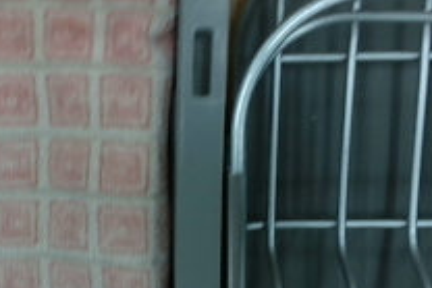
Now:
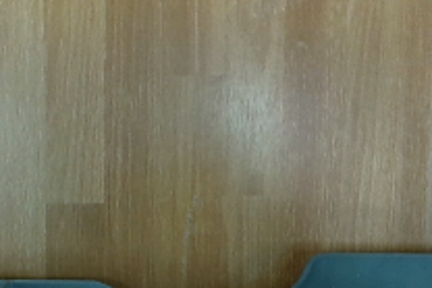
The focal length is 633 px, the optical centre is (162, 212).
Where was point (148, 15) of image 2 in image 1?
out of view
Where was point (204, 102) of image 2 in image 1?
out of view
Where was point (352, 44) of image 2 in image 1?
out of view
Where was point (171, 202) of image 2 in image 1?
out of view
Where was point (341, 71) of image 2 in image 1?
out of view
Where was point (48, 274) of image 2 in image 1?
out of view
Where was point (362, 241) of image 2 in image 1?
out of view
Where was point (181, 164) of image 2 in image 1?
out of view
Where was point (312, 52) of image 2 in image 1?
out of view
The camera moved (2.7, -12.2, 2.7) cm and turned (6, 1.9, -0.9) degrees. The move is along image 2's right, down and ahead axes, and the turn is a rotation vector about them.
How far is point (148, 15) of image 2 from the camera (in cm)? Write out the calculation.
Match in image 1: out of view, so can't triangulate
Depth by eye ≈ 28.7 cm
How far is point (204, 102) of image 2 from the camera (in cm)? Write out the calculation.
Match in image 1: out of view, so can't triangulate
Depth by eye ≈ 28.9 cm
